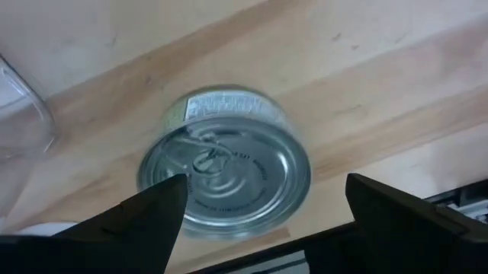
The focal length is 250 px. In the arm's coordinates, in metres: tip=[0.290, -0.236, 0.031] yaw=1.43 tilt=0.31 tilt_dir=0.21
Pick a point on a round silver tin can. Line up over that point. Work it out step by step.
Round silver tin can: pixel (225, 160)
Spot straight below the gripper: (263, 159)
Offset right in the image ~ -0.018 m
Offset up in the image ~ -0.001 m
Image right, in the arm's axes = (cos(yaw), sin(yaw)) = (cos(1.43), sin(1.43)) = (0.140, 0.990)
Image up, in the arm's axes = (-sin(yaw), cos(yaw)) = (-0.990, 0.140)
Move = offset right * image right + offset up * image up = -0.018 * (0.140, 0.990) + (-0.001) * (-0.990, 0.140) = (-0.002, -0.018) m
New position = tip + move = (0.290, -0.236) + (-0.002, -0.018) = (0.288, -0.254) m
Length of the move = sqrt((-0.002)**2 + (-0.018)**2) = 0.018 m
Lined up to begin with (within 0.02 m)? 0.018 < 0.02, so yes
